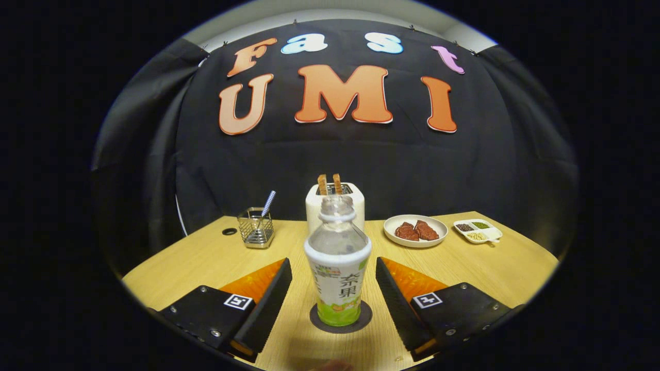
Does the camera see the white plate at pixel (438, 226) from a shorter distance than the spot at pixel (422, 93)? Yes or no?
Yes.
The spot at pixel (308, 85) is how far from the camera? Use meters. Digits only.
0.480
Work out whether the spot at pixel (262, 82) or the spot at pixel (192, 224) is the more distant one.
spot at pixel (192, 224)
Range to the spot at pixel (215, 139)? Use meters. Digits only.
0.536
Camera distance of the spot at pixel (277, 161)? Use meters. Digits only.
0.550
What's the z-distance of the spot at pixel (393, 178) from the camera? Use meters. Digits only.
0.553
